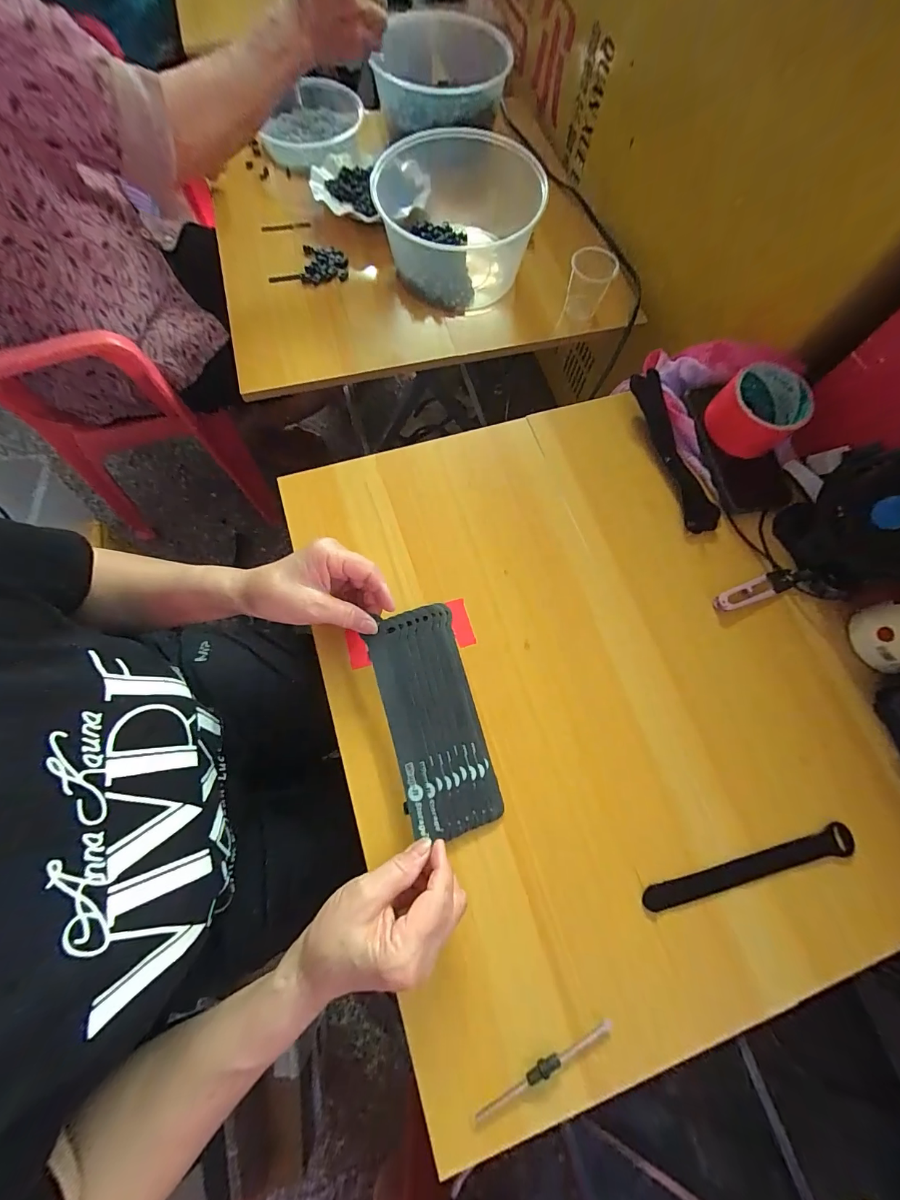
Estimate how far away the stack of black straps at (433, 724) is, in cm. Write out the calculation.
Opposite edges: (401, 613), (462, 836)
Actual size ≈ 21.2 cm
Size in pixels = sqrt((462 - 401)^2 + (836 - 613)^2) = 231 px
Focal length ≈ 410 px
Distance = focal length * actual size / size in pixels = 410 * 21.2 / 231 = 37.6 cm
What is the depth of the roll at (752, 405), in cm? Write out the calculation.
Opposite edges: (718, 448), (798, 374)
Actual size ≈ 12.1 cm
Size in pixels = sqrt((798 - 718)^2 + (448 - 374)^2) = 109 px
Distance = focal length * actual size / size in pixels = 410 * 12.1 / 109 = 45.5 cm
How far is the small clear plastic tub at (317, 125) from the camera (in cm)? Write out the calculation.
Opposite edges: (347, 86), (283, 168)
Actual size ≈ 17.0 cm
Size in pixels = sqrt((347 - 283)^2 + (168 - 86)^2) = 104 px
Distance = focal length * actual size / size in pixels = 410 * 17.0 / 104 = 67.0 cm
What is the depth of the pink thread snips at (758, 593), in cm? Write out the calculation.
Opposite edges: (714, 608), (793, 575)
Actual size ≈ 8.8 cm
Size in pixels = sqrt((793 - 714)^2 + (608 - 575)^2) = 86 px
Distance = focal length * actual size / size in pixels = 410 * 8.8 / 86 = 42.0 cm
